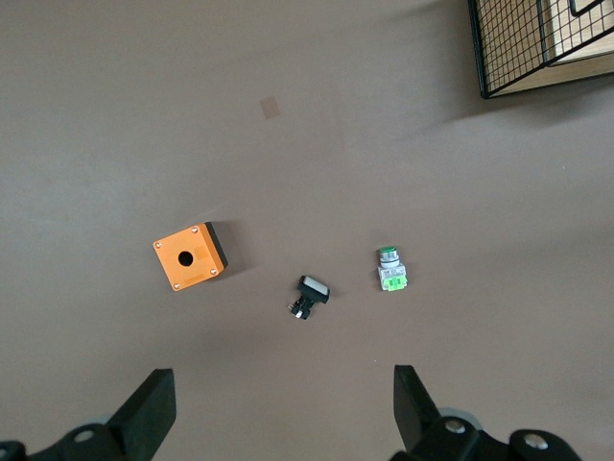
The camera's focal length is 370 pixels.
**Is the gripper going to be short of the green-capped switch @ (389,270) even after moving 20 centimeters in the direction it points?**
yes

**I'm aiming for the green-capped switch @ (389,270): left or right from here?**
Right, judging by the image.

